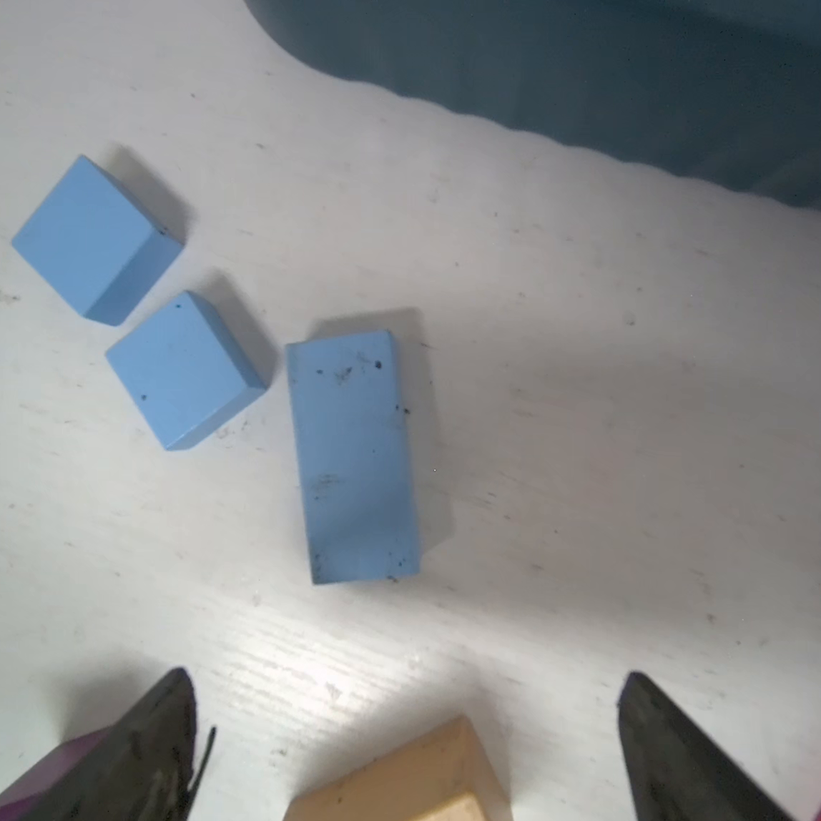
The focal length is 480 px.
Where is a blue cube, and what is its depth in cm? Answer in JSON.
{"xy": [89, 239], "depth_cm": 12.8}
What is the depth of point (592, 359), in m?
0.14
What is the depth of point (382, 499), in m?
0.12
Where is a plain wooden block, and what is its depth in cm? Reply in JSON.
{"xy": [423, 802], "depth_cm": 11.2}
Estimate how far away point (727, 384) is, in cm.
13.6
